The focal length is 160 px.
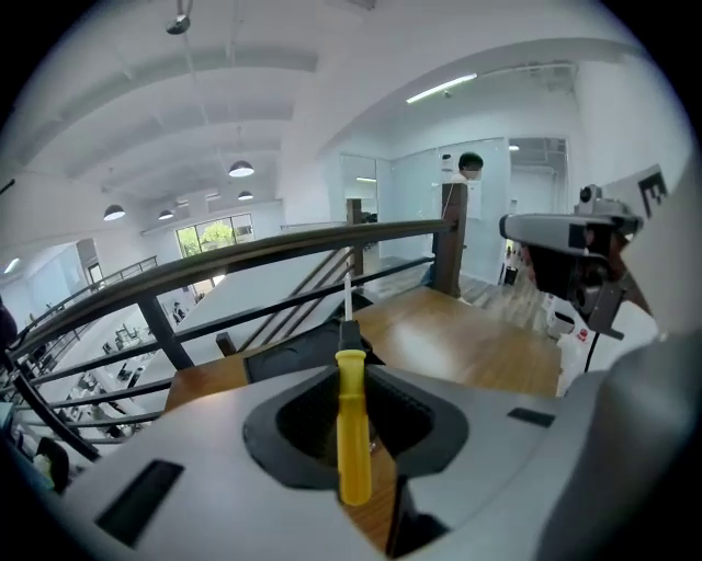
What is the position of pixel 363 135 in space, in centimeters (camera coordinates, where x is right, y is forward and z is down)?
(35.3, 284.7, -320.8)

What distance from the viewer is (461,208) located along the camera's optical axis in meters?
0.996

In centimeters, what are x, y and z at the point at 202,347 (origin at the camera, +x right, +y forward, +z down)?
(-192.6, 170.4, 85.5)

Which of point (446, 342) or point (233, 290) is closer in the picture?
point (446, 342)

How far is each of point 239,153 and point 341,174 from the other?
11.350ft

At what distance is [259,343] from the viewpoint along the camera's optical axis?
211.0 cm

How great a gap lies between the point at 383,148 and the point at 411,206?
5.157 ft

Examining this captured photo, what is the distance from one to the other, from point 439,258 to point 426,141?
317.9 centimetres

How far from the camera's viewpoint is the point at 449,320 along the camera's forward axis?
1.646 feet

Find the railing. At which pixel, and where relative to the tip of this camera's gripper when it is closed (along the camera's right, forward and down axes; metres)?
(218, 260), offset (-0.384, 0.303, -0.123)

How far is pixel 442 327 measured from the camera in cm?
47.7

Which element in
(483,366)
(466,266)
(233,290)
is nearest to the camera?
(483,366)

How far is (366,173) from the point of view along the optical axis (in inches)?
139.75

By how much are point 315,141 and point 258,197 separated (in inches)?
158.61

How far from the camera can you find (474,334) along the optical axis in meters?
0.422

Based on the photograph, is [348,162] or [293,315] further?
[348,162]

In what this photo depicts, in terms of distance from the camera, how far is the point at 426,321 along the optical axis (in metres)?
0.515

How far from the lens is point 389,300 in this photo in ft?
2.187

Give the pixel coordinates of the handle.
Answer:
(352, 433)
